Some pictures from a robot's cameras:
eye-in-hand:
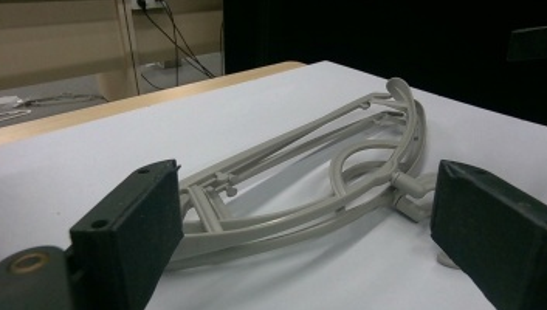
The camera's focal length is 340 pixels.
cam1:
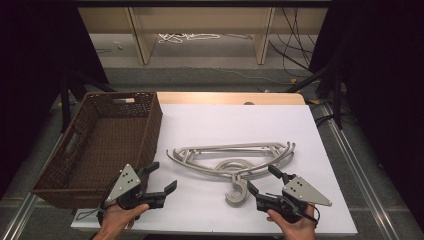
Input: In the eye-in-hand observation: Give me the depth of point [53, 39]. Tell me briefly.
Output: It's about 138.5 cm away.
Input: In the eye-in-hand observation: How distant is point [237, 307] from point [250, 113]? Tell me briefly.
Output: I'd say 30.0 cm.
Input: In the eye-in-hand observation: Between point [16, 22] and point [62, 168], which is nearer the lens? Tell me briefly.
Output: Should be point [62, 168].
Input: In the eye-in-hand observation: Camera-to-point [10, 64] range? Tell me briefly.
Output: Somewhere near 133.6 cm.
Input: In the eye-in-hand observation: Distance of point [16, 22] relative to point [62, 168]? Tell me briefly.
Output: That's roughly 132.5 cm.
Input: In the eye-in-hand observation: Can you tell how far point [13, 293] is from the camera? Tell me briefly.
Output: Depth: 5.3 cm.
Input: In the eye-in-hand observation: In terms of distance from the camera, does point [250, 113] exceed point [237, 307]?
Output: Yes.
